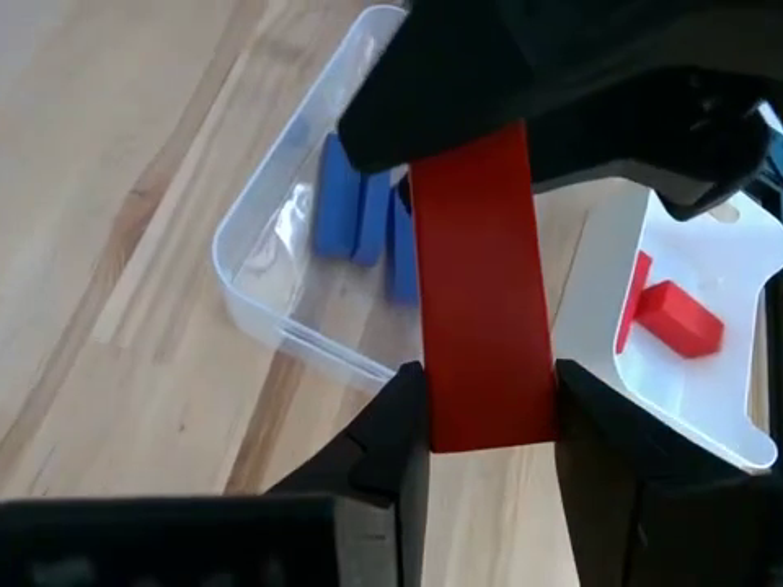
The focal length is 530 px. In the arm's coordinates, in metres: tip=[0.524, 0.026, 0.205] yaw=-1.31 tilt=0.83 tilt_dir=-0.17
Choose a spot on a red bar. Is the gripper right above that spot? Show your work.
Red bar: at (473, 310)
Spot straight below the gripper: (488, 385)
Offset right in the picture ~ -0.008 m
Offset up in the picture ~ 0.012 m
Picture right, in the arm's axes = (cos(yaw), sin(yaw)) = (cos(-1.31), sin(-1.31)) = (0.258, -0.966)
Picture up, in the arm's axes = (-sin(yaw), cos(yaw)) = (0.966, 0.258)
Move = offset right * picture right + offset up * picture up = -0.008 * (0.258, -0.966) + 0.012 * (0.966, 0.258) = (0.010, 0.011) m
Target = tip + move = (0.524, 0.026) + (0.010, 0.011) = (0.534, 0.037) m
Distance to move = sqrt(0.010**2 + 0.011**2) = 0.015 m
Lined up (within 0.02 m)? 0.015 < 0.02, so yes
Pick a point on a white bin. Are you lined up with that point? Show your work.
White bin: at (720, 400)
Spot straight below the gripper: (488, 385)
Offset right in the picture ~ 0.291 m
Offset up in the picture ~ 0.046 m (as if seen from straight overhead; perspective puts the point's pixel below the landing spot)
Picture right, in the arm's axes = (cos(yaw), sin(yaw)) = (cos(-1.31), sin(-1.31)) = (0.258, -0.966)
Picture up, in the arm's axes = (-sin(yaw), cos(yaw)) = (0.966, 0.258)
Move = offset right * picture right + offset up * picture up = 0.291 * (0.258, -0.966) + 0.046 * (0.966, 0.258) = (0.120, -0.269) m
Target = tip + move = (0.524, 0.026) + (0.120, -0.269) = (0.644, -0.243) m
Distance to move = sqrt(0.120**2 + (-0.269)**2) = 0.295 m
Lined up (within 0.02 m)? 0.295 >= 0.02, so no
